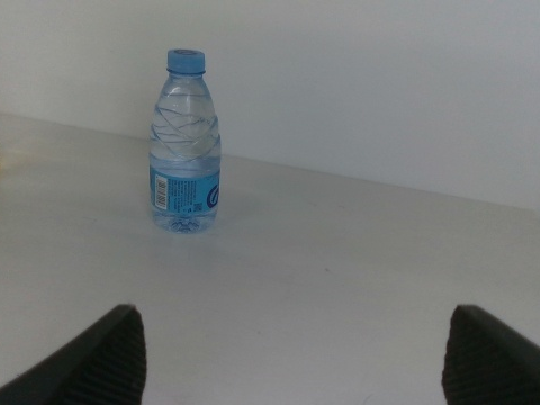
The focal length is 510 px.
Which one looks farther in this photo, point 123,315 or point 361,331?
point 361,331

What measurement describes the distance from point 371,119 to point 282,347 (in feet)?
1.124

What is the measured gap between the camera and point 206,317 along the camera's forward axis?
38.3 cm

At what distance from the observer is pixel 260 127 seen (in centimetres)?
65.0

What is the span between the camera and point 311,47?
1.944ft

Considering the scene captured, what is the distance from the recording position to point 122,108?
0.679 metres

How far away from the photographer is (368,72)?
59.2 cm

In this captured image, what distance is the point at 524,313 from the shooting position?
0.432 metres

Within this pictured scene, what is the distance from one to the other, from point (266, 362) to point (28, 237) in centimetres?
24.4

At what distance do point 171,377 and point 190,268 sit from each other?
0.121m

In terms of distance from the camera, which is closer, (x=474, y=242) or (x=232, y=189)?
(x=474, y=242)

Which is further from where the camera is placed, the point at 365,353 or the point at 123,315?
the point at 365,353

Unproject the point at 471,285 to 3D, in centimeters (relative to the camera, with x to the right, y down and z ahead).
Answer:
(18.3, 7.5, 46.1)

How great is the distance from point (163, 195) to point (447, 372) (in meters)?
0.374

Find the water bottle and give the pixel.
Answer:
[186,146]

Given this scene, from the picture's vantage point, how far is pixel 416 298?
1.426 ft

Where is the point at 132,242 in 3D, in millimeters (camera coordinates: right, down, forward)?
(-124, 36, 461)

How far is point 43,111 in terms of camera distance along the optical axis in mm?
707
